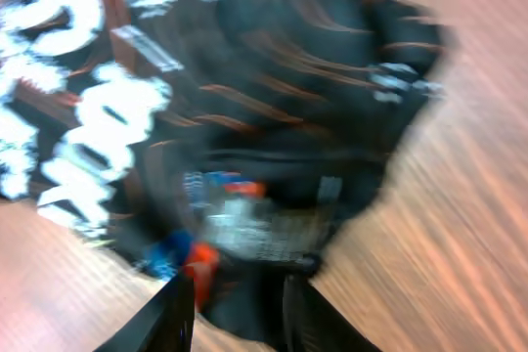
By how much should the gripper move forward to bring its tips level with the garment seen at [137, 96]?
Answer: 7.8 cm
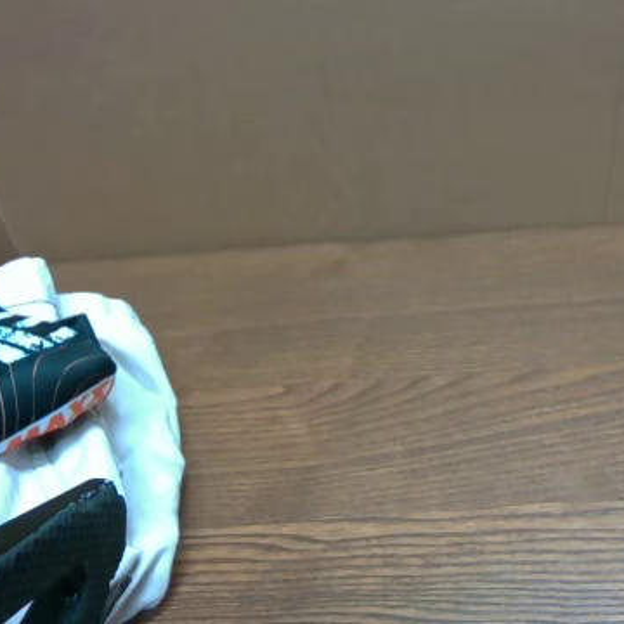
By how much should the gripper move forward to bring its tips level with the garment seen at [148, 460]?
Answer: 17.0 cm
